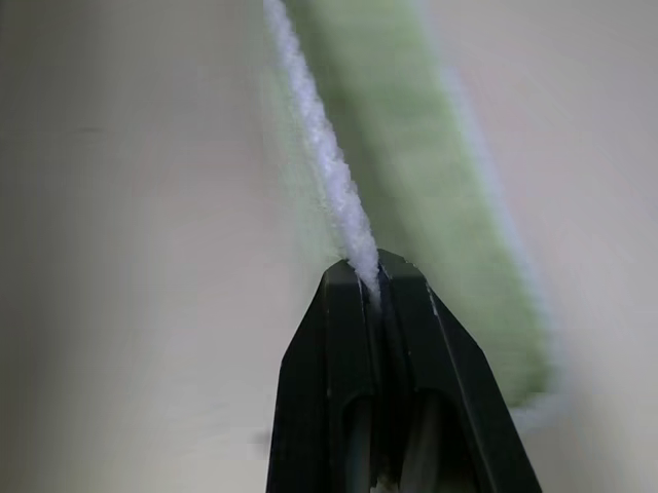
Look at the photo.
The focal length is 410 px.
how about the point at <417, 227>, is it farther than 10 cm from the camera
yes
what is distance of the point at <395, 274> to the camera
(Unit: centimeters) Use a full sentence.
From where the picture was taken, the point at <395, 274> is about 7 cm away.
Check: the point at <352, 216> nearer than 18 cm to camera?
yes
